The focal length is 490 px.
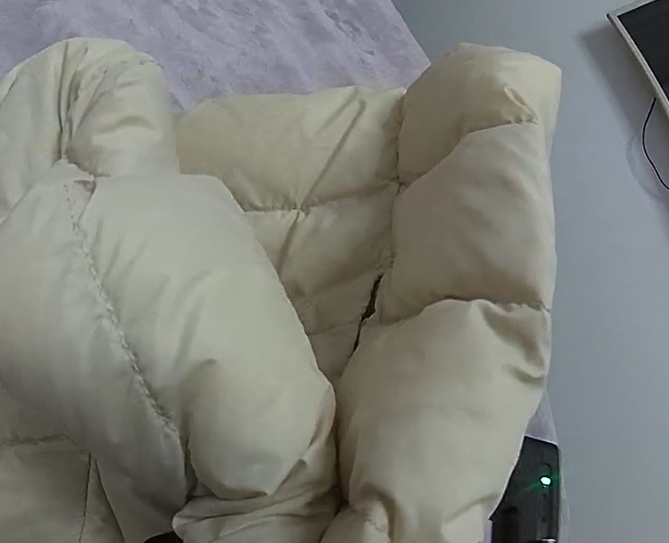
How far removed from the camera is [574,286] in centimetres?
126.0

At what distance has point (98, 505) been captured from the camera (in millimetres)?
110

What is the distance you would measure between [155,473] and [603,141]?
58.09 inches

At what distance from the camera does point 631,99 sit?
3.919 ft

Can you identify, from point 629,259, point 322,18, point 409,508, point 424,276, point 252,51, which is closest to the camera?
point 409,508

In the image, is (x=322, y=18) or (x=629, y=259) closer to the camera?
(x=322, y=18)

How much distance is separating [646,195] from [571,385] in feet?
1.846

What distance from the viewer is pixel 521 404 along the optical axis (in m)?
0.079

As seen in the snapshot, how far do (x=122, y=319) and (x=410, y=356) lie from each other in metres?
0.049

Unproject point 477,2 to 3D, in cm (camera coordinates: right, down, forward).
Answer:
(49.4, -92.1, 146.2)

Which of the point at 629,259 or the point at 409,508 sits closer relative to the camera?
the point at 409,508

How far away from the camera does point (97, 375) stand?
2.95 inches

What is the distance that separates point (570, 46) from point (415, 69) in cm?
100.0

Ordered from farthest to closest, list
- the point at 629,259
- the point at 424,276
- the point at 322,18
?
1. the point at 629,259
2. the point at 322,18
3. the point at 424,276

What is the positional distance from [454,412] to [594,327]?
1.322 metres

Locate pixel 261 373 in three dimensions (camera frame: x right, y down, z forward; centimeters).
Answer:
(-1.2, 1.7, 8.0)

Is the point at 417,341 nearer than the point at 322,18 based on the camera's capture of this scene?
Yes

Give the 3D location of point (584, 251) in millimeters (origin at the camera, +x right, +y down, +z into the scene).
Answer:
(686, -81, 1256)

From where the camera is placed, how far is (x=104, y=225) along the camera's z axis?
8.2 cm

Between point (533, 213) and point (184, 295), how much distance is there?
2.49 inches

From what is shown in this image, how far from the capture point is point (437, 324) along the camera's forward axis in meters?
0.085

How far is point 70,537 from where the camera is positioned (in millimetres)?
106

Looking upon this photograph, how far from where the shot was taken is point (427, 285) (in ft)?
0.310
